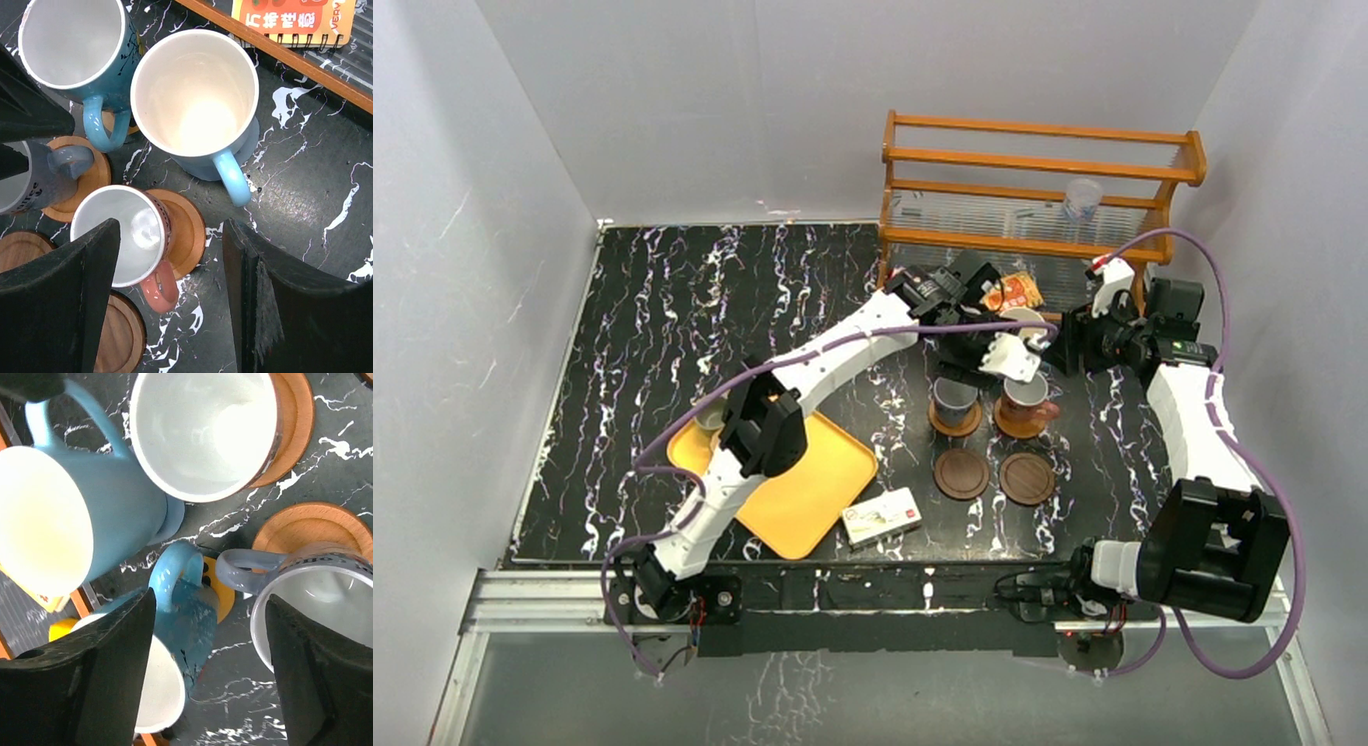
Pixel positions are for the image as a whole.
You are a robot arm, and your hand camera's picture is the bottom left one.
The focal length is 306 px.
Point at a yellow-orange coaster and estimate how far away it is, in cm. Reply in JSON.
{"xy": [224, 598], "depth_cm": 25.9}
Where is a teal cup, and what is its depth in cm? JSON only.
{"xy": [183, 633], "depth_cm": 17.8}
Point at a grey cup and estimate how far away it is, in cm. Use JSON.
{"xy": [335, 611], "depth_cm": 22.5}
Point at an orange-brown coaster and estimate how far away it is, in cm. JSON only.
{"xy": [315, 527], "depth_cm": 21.2}
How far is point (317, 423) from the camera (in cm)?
19.8
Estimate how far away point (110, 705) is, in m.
0.086
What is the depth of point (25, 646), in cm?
37.6
